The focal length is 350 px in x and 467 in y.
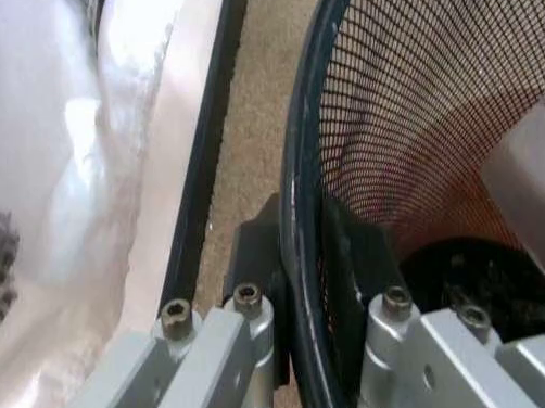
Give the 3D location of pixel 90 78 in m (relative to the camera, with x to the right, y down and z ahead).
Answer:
(-0.074, -0.038, 0.144)

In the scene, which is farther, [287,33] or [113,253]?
[287,33]

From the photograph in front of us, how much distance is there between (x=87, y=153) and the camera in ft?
0.450

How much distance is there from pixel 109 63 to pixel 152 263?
0.161 metres

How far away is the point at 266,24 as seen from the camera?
1.549ft

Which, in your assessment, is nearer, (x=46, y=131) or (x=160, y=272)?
(x=46, y=131)

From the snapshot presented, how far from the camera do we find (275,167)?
0.395 m

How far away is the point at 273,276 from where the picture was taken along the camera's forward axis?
0.099 metres

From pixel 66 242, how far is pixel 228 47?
35.0 centimetres

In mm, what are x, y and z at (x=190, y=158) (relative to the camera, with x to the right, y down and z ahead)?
(-81, -33, 352)

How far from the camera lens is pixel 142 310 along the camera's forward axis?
0.922 feet

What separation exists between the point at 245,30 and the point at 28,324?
41.6 centimetres

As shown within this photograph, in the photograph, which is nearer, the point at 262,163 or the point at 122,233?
the point at 122,233

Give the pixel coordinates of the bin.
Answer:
(303, 226)

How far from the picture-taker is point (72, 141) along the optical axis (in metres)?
0.131

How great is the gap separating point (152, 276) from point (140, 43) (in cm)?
15.8

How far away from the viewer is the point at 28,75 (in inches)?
4.57

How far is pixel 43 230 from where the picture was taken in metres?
0.117
